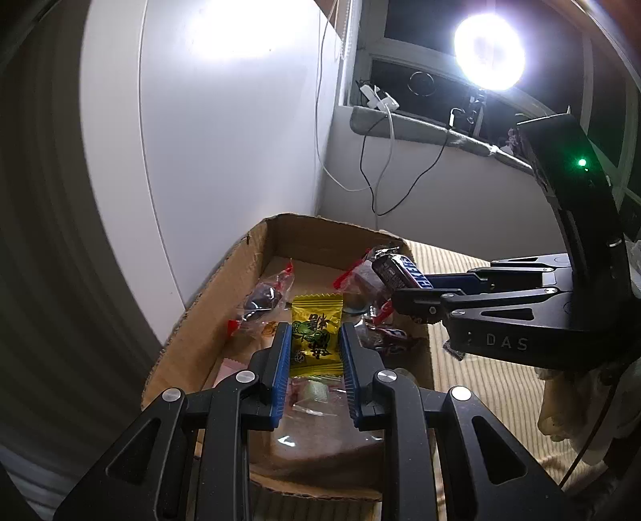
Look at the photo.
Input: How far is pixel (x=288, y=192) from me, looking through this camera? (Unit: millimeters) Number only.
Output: 391
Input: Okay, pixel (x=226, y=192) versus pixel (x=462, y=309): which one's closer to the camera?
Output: pixel (x=462, y=309)
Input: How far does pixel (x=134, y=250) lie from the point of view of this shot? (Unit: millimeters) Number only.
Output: 103
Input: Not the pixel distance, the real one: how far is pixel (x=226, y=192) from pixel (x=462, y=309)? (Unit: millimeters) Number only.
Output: 199
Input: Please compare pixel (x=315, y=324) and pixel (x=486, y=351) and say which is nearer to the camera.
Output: pixel (x=486, y=351)
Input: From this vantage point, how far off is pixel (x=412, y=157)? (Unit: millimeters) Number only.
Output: 599
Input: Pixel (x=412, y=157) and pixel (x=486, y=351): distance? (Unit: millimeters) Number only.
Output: 652
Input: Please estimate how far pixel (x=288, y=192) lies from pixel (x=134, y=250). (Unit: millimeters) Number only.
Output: 313
